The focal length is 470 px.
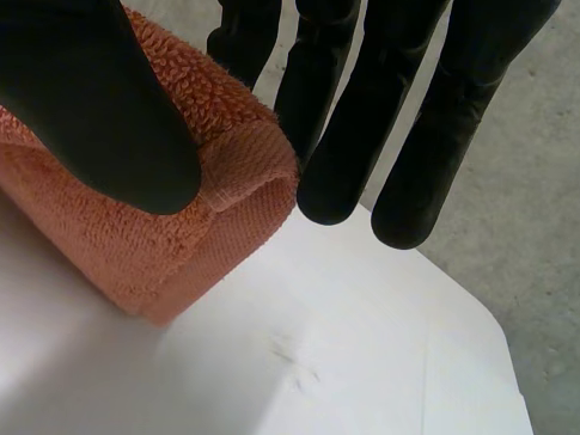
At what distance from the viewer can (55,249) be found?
246 mm

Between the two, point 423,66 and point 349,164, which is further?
point 423,66

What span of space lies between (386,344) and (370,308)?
0.04 m

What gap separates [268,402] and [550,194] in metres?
0.49

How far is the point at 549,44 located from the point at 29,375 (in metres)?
0.60

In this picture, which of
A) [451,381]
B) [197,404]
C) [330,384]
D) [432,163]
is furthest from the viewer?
[451,381]

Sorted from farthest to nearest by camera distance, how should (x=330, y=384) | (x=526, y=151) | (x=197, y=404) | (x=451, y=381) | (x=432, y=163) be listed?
(x=526, y=151) → (x=451, y=381) → (x=330, y=384) → (x=197, y=404) → (x=432, y=163)

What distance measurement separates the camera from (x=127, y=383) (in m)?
0.21

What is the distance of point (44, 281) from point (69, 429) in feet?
0.26

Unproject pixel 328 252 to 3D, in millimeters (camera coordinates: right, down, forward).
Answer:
(37, 34, 460)

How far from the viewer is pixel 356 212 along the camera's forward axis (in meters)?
0.62

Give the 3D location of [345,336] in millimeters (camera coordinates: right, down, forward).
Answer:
(41, 91, 359)

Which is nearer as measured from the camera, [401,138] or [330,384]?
[330,384]

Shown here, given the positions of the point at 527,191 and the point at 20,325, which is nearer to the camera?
the point at 20,325

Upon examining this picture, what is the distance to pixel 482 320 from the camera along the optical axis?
59.6cm

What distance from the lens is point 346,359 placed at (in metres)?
0.34

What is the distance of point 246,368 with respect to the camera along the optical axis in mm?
266

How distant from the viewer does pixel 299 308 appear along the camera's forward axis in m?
0.35

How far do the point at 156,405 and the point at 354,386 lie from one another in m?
0.15

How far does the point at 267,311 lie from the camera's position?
1.054 feet

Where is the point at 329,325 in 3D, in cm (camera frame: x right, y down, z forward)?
(3.0, 8.2, 35.8)

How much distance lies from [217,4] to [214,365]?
0.54 metres

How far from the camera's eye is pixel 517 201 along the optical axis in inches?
23.88
